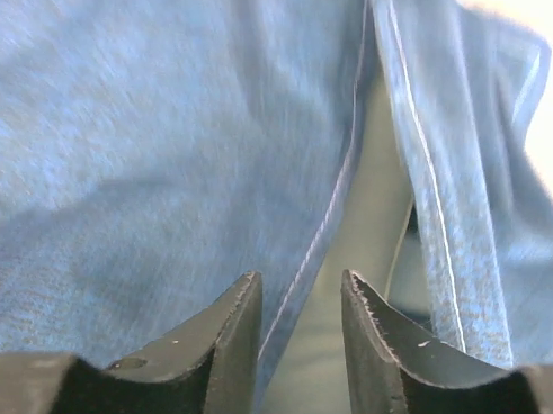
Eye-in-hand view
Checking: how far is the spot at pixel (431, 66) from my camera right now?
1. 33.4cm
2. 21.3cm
2

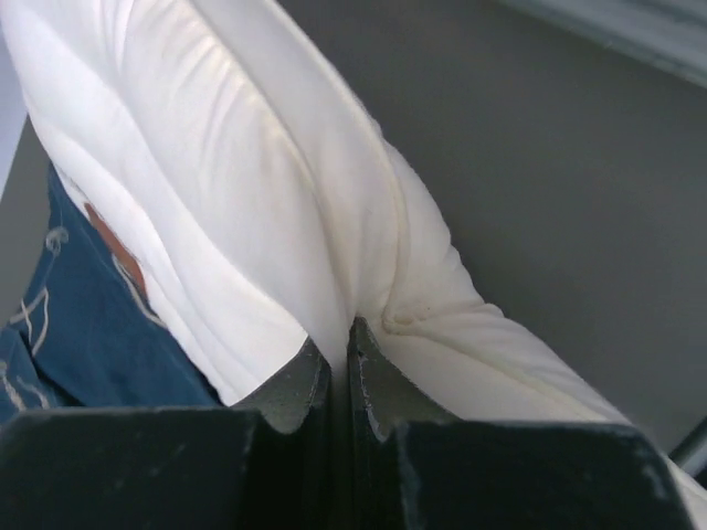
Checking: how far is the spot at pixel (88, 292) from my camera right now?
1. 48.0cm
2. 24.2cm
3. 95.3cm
1

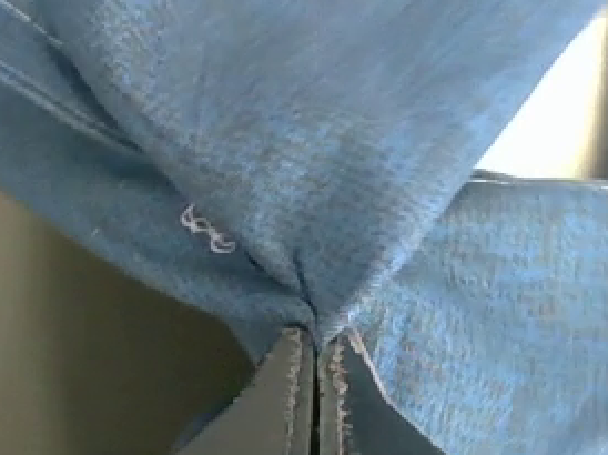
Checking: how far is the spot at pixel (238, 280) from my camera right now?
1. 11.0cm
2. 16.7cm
2

